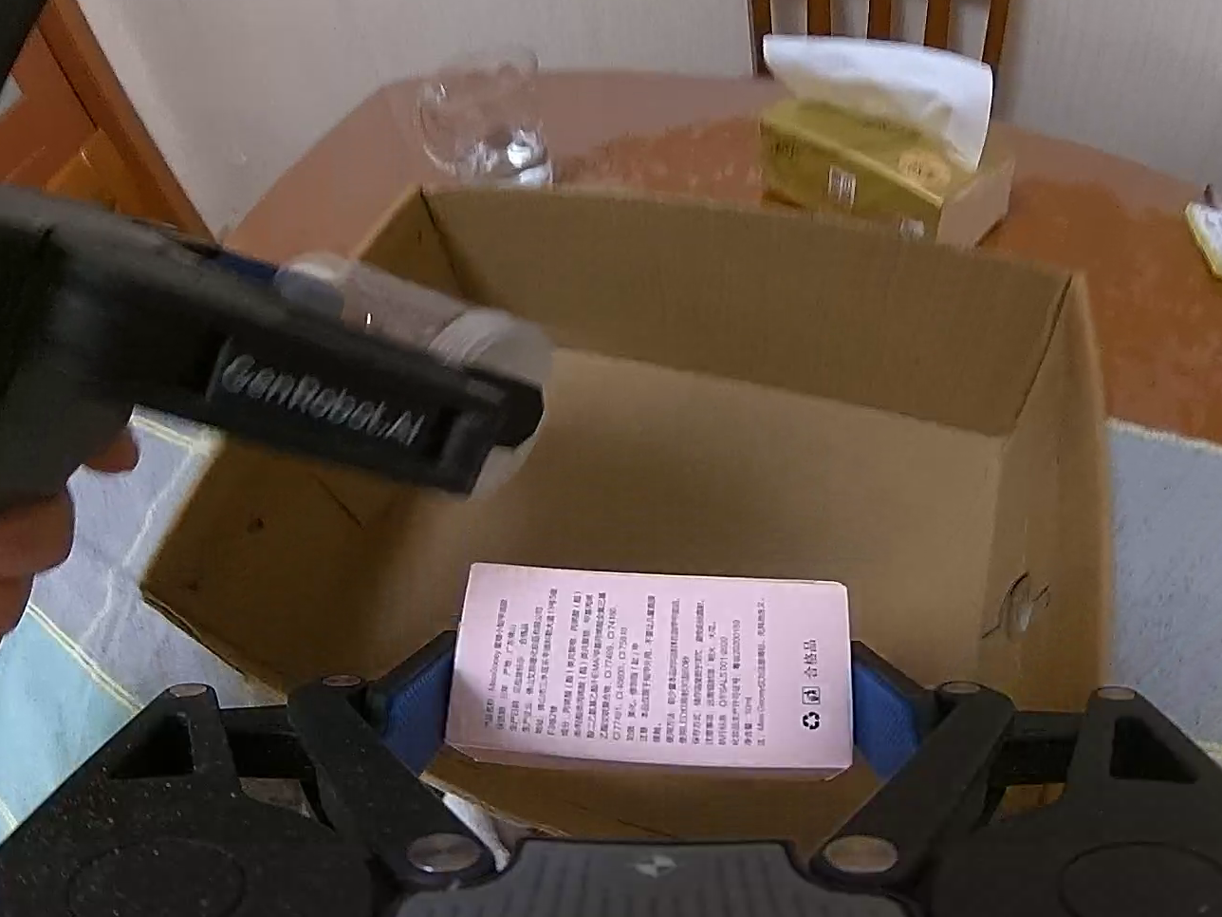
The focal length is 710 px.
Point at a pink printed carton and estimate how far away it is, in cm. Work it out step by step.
Pixel: (651, 670)
Edges: (453, 661), (853, 683)
Span in pixels = sqrt((853 - 453)^2 + (683 - 661)^2) = 401 px
True span: about 7.0 cm
Distance from the camera = focal length * true span / span in pixels = 710 * 7.0 / 401 = 12.4 cm
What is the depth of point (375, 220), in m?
0.468
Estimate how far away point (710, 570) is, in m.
0.292
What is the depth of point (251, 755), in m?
0.076
